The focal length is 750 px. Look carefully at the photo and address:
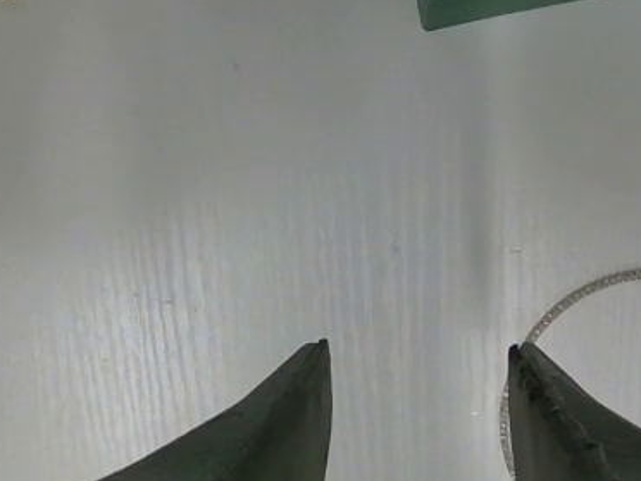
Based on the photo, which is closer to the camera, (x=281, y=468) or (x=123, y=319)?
(x=281, y=468)

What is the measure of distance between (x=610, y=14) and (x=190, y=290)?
160 millimetres

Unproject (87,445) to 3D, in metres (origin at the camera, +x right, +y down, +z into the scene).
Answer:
(-0.078, 0.070, 0.262)

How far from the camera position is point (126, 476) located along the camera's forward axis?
3.35 inches

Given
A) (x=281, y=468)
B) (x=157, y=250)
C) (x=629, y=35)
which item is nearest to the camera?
(x=281, y=468)

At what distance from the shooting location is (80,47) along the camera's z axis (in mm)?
243

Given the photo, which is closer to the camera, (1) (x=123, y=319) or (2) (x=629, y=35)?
(2) (x=629, y=35)

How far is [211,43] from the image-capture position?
239 millimetres

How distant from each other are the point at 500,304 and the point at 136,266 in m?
0.12

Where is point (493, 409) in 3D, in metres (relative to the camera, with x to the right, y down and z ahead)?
(0.059, 0.057, 0.245)

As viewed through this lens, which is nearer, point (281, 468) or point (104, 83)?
point (281, 468)

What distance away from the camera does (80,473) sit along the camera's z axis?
0.864 ft

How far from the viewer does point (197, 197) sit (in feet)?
0.81

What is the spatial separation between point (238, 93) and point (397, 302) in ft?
0.27

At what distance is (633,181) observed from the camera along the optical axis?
230 millimetres

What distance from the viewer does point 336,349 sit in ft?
0.81

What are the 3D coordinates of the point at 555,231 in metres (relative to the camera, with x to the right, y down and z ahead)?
(0.077, -0.003, 0.235)

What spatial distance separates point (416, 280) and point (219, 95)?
0.09 metres

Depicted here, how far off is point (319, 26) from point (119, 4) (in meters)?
0.06

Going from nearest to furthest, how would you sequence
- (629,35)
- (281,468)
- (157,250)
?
(281,468) < (629,35) < (157,250)

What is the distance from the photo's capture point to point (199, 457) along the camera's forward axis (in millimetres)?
90

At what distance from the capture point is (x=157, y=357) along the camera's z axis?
0.26 meters
